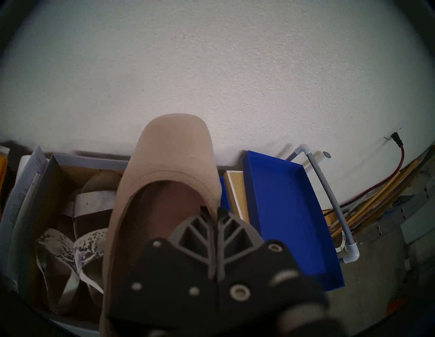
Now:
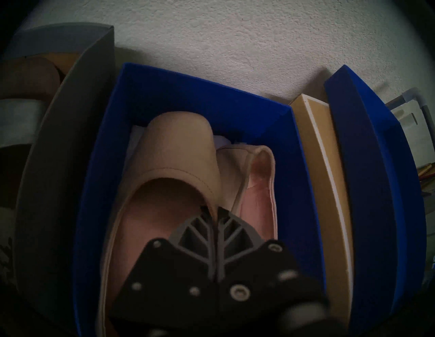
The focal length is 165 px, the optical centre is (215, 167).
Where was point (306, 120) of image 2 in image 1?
[228, 182]
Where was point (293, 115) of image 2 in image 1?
[223, 181]
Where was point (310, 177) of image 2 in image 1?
[232, 207]
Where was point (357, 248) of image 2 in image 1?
hidden
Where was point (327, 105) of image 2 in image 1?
[241, 171]
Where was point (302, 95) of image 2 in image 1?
[226, 171]
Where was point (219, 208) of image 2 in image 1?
on the gripper
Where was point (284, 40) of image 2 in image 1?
[217, 145]
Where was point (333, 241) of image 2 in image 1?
hidden
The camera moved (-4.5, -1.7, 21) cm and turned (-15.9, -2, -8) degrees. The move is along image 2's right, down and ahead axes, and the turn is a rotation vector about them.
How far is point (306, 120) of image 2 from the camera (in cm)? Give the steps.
Same point in image 1: (228, 182)
Lens distortion: small
Corrected for the turn = (228, 182) rotated by (15.9, 2, 8) degrees = (235, 138)
Disparity in x = 235 − 306 = -71 px
Pixels from centre = 235 − 215 = 20 px
Depth = (focal length × move right − pixels from centre × move ahead) ÷ disparity = (165 × (-4.5) − 20 × 21) ÷ (-71) = (-742.5 − 420) ÷ (-71) = -1162.5 ÷ (-71) = 16.4 cm
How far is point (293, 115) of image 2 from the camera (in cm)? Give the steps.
Same point in image 1: (223, 181)
Lens distortion: small
Corrected for the turn = (223, 181) rotated by (15.9, 2, 8) degrees = (230, 136)
Disparity in x = 230 − 293 = -63 px
Pixels from centre = 230 − 215 = 15 px
Depth = (focal length × move right − pixels from centre × move ahead) ÷ disparity = (165 × (-4.5) − 15 × 21) ÷ (-63) = (-742.5 − 315) ÷ (-63) = -1057.5 ÷ (-63) = 16.8 cm
